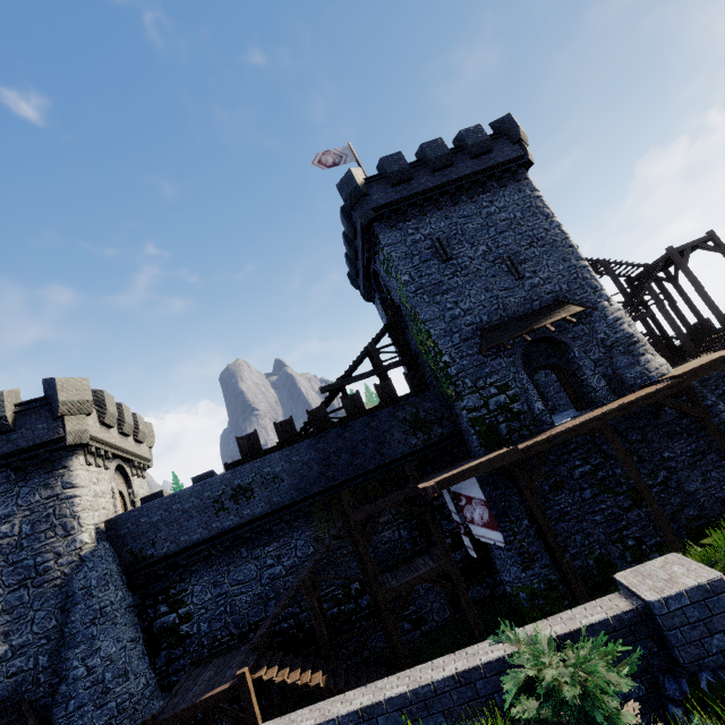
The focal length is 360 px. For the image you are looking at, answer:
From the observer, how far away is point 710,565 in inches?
359

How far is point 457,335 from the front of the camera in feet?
61.2

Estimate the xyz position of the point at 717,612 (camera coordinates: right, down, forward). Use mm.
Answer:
(4504, 3168, 4598)

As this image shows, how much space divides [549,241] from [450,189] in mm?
6283

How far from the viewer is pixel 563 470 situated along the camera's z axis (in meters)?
16.2

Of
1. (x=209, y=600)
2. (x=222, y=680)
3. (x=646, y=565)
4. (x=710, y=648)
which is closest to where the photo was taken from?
(x=710, y=648)

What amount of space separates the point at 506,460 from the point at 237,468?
1263 centimetres

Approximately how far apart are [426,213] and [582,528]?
17239 mm

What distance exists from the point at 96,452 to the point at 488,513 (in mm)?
18712

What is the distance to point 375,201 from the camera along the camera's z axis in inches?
808

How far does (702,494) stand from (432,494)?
12075mm

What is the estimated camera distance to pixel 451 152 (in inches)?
837

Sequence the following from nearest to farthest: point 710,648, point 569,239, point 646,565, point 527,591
1. point 710,648
2. point 646,565
3. point 527,591
4. point 569,239

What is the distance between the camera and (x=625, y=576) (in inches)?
218

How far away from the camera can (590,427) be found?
14.4m

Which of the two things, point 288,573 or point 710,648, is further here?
point 288,573

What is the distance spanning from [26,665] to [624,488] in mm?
24729

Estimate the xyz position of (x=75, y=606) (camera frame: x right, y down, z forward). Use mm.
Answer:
(-11406, 9696, 14398)

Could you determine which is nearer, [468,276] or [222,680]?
[222,680]

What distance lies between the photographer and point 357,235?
23.5 m

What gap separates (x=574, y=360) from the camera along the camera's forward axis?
60.4ft

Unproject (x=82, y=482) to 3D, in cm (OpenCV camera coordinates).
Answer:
(-1263, 538, 1633)
